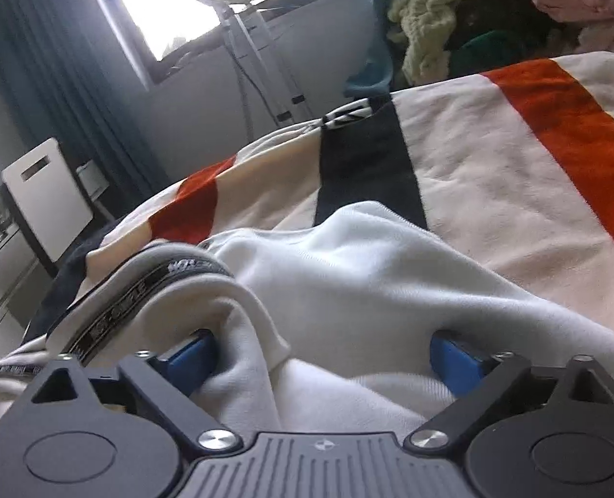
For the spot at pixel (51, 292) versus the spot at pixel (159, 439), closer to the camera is the spot at pixel (159, 439).
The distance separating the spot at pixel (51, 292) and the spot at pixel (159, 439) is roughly 48.4 cm.
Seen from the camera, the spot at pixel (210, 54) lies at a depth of 133.5 cm.
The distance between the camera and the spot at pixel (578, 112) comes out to 24.7 cm.
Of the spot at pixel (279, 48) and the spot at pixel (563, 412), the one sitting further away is the spot at pixel (279, 48).
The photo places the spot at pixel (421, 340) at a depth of 13.7 cm.
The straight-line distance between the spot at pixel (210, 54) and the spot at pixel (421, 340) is 154.3 cm.
